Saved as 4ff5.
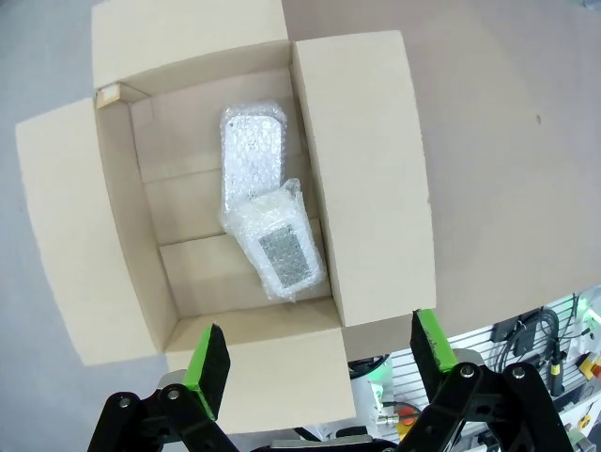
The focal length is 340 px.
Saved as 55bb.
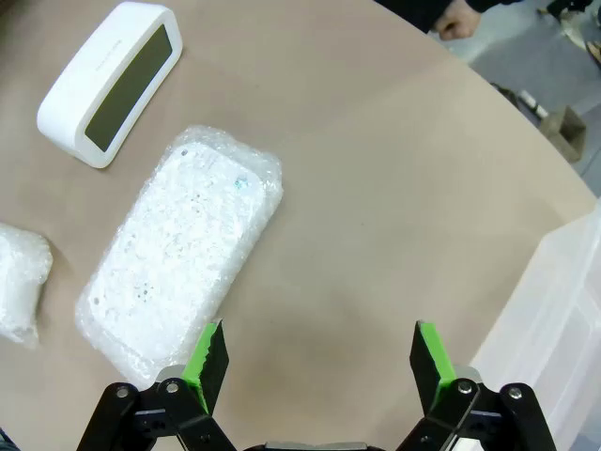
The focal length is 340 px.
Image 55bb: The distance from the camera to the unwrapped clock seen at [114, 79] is 21 cm.
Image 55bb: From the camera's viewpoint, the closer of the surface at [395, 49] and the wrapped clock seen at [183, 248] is the wrapped clock seen at [183, 248].
